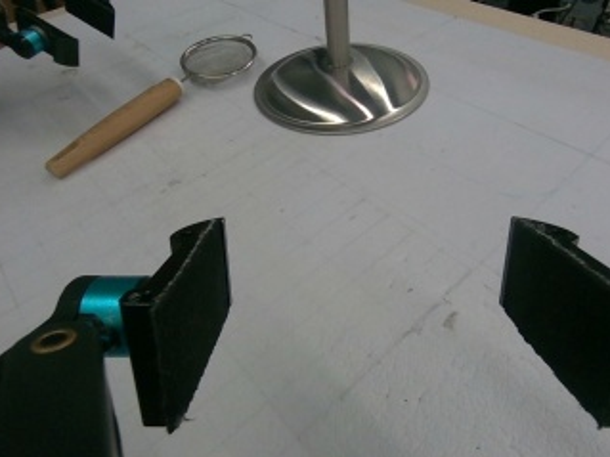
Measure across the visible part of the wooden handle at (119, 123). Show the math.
Physical size ≈ 12.2 cm
Opposite edges: (49, 171), (179, 84)
Size in pixels = √((179 − 49)² + (171 − 84)²) = 156 px
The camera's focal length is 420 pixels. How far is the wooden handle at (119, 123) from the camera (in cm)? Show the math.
Distance = focal length × physical size ÷ size in pixels = 420 × 12.2 ÷ 156 = 32.8 cm
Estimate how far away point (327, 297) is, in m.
0.215
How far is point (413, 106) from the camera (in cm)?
32.3
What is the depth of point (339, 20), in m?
0.321
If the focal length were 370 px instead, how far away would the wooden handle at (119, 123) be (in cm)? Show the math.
Distance = focal length × physical size ÷ size in pixels = 370 × 12.2 ÷ 156 = 28.9 cm
